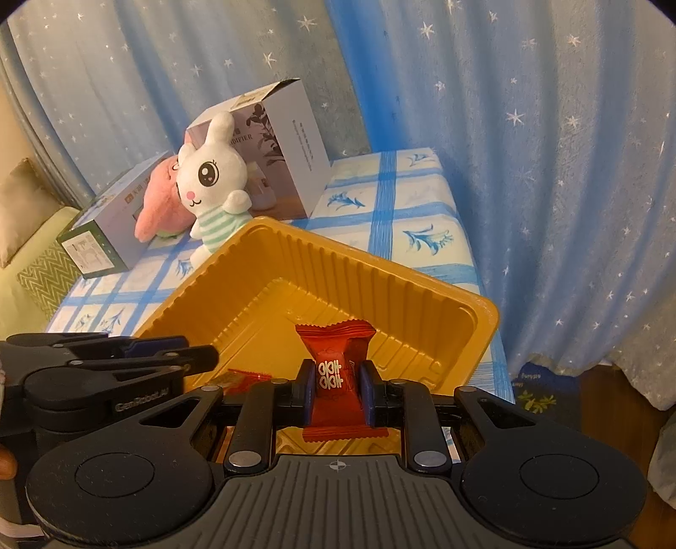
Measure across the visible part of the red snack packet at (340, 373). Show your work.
True size ≈ 5.2 cm
Endpoints: (336, 323), (346, 439)
Apparent size = √((346 - 336)² + (439 - 323)²) = 116 px
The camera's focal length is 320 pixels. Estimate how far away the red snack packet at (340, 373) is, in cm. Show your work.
Depth = focal length × true size / apparent size = 320 × 5.2 / 116 = 14.3 cm
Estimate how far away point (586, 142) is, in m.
0.32
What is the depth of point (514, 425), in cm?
6.9
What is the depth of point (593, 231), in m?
0.46
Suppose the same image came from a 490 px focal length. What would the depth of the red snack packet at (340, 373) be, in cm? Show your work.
Depth = focal length × true size / apparent size = 490 × 5.2 / 116 = 22.0 cm
